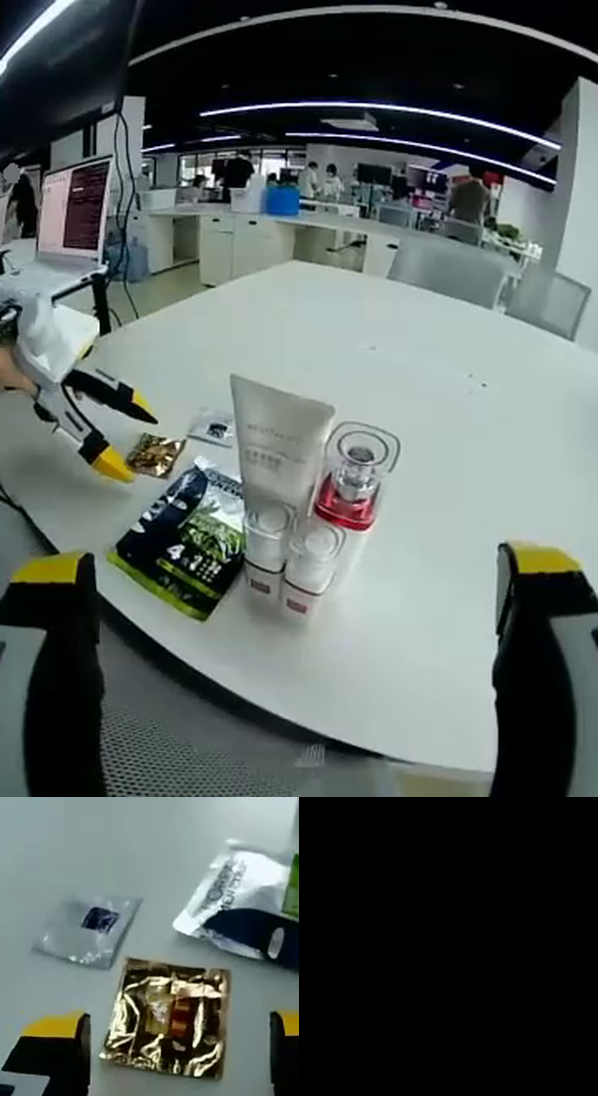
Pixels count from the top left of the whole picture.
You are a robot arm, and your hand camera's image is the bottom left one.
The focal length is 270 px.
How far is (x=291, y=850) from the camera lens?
204 mm

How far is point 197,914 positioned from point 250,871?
61 millimetres

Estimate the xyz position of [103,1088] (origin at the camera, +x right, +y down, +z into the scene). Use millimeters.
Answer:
(-25, 75, 123)

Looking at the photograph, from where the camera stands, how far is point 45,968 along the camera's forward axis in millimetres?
170

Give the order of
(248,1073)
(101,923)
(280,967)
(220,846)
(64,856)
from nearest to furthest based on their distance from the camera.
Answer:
(248,1073) < (280,967) < (101,923) < (220,846) < (64,856)

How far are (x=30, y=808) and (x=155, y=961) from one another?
32.3 cm

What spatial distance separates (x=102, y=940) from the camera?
176 mm

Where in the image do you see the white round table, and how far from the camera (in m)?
[55,804], 0.320 m

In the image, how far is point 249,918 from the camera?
167mm

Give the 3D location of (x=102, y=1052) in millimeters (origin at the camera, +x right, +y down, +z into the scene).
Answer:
(-26, 58, 135)

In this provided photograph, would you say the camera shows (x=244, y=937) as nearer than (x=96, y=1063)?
No

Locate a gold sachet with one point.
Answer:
(167, 1020)

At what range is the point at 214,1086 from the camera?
0.384 feet

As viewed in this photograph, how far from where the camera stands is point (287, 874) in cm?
18.4

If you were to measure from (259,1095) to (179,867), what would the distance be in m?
0.174

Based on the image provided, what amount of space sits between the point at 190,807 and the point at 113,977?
0.214m

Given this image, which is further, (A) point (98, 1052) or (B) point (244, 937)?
(B) point (244, 937)

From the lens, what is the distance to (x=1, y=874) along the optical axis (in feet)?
0.790

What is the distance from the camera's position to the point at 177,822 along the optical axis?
250 millimetres

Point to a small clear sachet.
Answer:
(88,929)
